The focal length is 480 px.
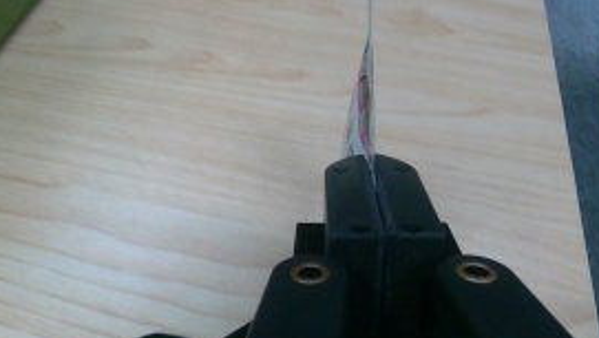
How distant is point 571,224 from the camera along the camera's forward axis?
0.211m

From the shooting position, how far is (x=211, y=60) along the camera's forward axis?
0.839 feet

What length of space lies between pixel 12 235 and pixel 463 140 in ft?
0.664

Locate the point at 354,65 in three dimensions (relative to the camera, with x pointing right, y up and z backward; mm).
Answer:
(30, 56, -261)

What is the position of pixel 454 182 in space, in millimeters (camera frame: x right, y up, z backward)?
(72, -6, -220)

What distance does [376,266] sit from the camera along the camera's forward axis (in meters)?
0.078

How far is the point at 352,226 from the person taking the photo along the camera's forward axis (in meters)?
0.081

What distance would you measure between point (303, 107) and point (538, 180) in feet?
0.388

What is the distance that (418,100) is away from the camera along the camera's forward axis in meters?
0.249

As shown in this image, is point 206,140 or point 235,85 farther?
point 235,85

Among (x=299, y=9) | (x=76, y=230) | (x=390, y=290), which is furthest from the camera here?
(x=299, y=9)

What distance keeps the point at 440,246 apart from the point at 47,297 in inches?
6.11

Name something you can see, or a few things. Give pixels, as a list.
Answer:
- packet (359, 100)

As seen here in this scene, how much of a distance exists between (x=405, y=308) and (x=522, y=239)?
14.9cm

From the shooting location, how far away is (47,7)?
272 millimetres

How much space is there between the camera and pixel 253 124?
0.232 meters

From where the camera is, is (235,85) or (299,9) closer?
(235,85)

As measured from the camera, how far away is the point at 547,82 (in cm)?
26.5
